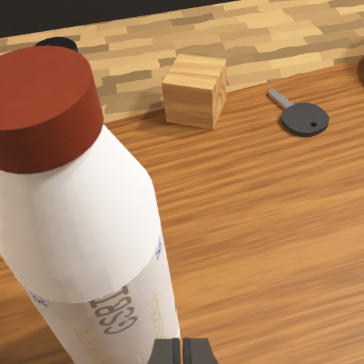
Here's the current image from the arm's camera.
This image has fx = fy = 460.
Question: Please compute the straight-line distance between the key at (300, 116) and the surface at (342, 247). [mm] Roughly is fine.
Answer: 93 millimeters

Question: Depth comparison between the key at (300, 116) and the bottle at (70, 205): which is farther?
Answer: The key

Question: What distance separates the surface at (293, 69) from the camera? [mm] Roughly is fine.
Answer: 328 millimeters

Question: How much distance separates the camera from the cube at (194, 90)? [mm] Roughly is fine.
Answer: 270 millimeters

Question: how far is it the cube at (194, 90) to the bottle at (70, 205)
[mm] Roughly is fine.
Answer: 177 millimeters

Question: I'd like the distance from the camera to the surface at (92, 231). [mm] Roughly is fine.
Answer: 111 millimeters

Question: Give an estimate of the distance between the surface at (240, 92) and the surface at (92, 231). [mm] Roughly is fine.
Answer: 222 millimeters

Question: How much distance separates the camera from the surface at (342, 247)? [mm] Roughly is fine.
Answer: 227 millimeters

